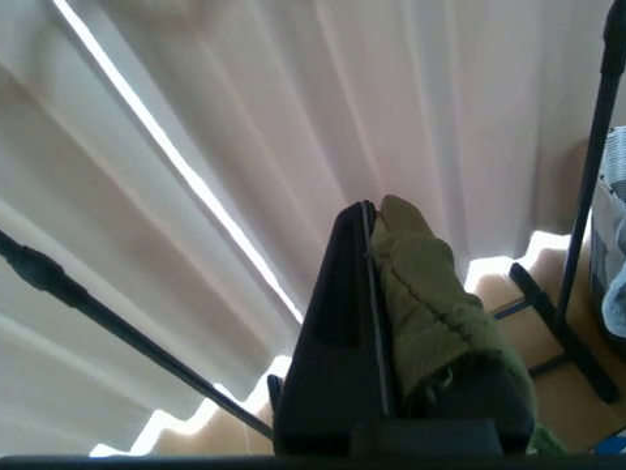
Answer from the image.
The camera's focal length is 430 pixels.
> Report the depth value at pixel (586, 197). Measure in cm. Leave out the unit.
66.9
> Between pixel (168, 330) and pixel (60, 90), which is nearer the lens?
pixel (60, 90)
> Range to pixel (313, 231)? Measure in cm. Leave out the unit.
86.0
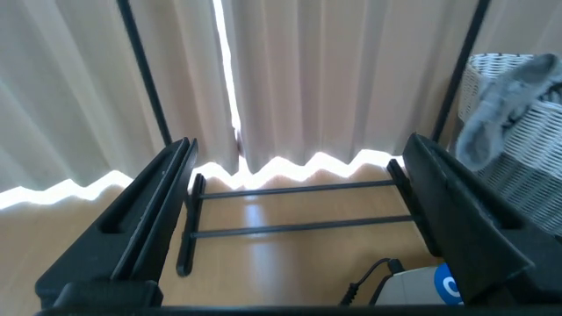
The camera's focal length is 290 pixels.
> Report the depth value at pixel (71, 173). Measure in cm. Leave out the unit.
104.9
> Between pixel (93, 189) and pixel (196, 27), which is nearer the lens?
pixel (196, 27)
> Range to pixel (375, 132)? Measure in cm. Leave out the unit.
105.9
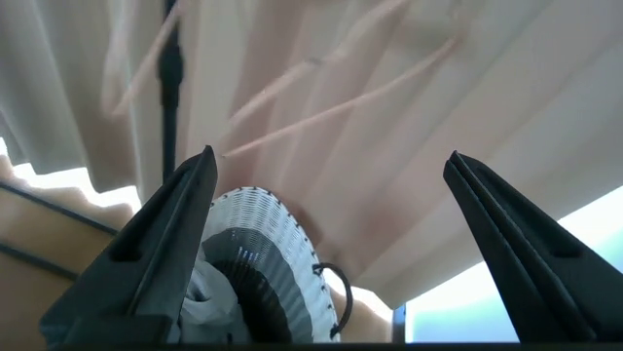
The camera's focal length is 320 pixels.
> Report the depth value at pixel (432, 92). Measure in cm. Leave out the unit.
57.5
> Between pixel (109, 117) and pixel (114, 199), which is nearer the lens?
pixel (109, 117)
> Range to pixel (122, 37)? Measure in cm. Leave out the unit.
61.5
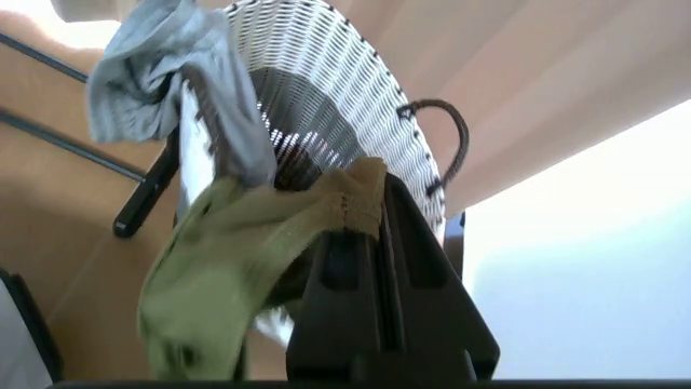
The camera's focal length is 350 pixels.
> Report the depth value at pixel (53, 163). Measure in cm. Leave out the unit.
64.2
> Range to pixel (312, 26)? Measure in cm. Leave out the unit.
58.0
